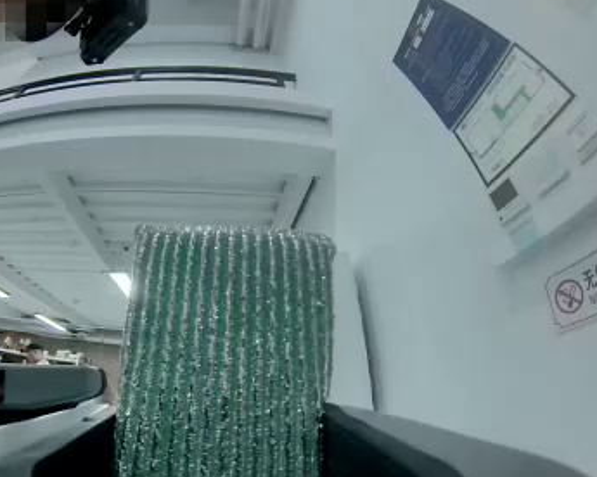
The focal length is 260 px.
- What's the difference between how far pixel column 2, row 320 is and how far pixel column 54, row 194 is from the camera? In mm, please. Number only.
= 1756
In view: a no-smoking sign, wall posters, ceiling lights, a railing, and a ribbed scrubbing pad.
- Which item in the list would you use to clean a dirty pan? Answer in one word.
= Pad
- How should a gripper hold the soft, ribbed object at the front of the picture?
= Gently, by its opposite sides
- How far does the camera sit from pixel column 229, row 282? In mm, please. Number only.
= 101
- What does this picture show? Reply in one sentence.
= A green and silver striped scouring sponge is held up close to the camera in a white-walled indoor space, with posters and a no-smoking sign on the right and a railing above.
